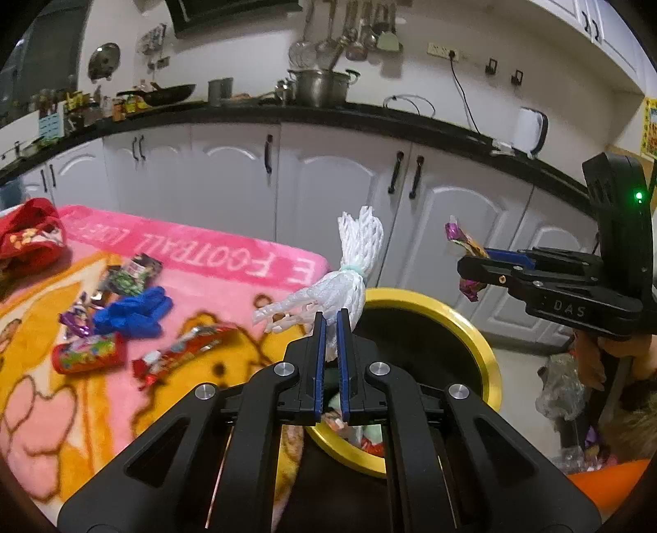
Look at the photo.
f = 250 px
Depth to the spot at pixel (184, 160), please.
Around 84.2 cm
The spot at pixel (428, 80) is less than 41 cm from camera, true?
Nope
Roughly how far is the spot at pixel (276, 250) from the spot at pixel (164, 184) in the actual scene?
Around 95.7 cm
